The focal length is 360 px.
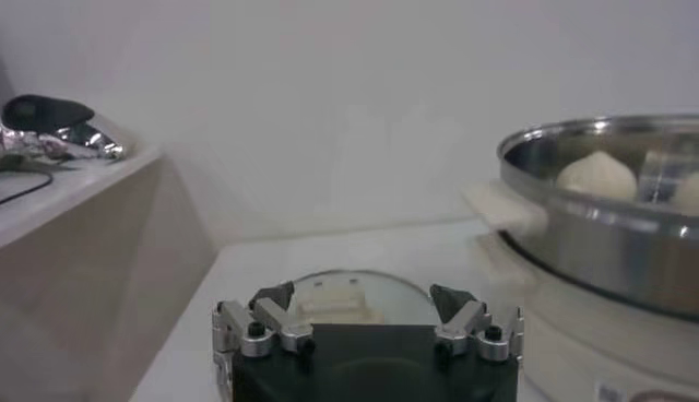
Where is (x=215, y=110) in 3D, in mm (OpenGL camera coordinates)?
(-232, 157, -614)

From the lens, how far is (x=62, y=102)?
1.871 ft

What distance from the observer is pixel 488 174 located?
0.662 m

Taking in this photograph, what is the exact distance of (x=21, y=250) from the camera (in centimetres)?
71.8

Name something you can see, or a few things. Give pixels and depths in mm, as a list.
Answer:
- cover (350,297): 431 mm

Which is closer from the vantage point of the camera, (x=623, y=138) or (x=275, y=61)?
(x=623, y=138)

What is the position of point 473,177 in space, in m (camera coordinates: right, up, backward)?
(0.226, 0.046, -0.664)

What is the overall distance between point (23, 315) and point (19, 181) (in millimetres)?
470

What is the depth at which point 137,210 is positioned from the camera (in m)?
0.688

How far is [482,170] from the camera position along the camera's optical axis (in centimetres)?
65.9

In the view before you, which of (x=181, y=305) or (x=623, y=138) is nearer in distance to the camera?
(x=623, y=138)

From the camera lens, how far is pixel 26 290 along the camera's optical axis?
2.477 feet

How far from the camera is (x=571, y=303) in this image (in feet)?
0.921

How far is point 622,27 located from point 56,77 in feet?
3.010

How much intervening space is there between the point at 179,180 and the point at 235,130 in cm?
14.8

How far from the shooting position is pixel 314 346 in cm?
15.2

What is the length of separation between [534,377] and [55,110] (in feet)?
2.428

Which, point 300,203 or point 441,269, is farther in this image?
point 300,203
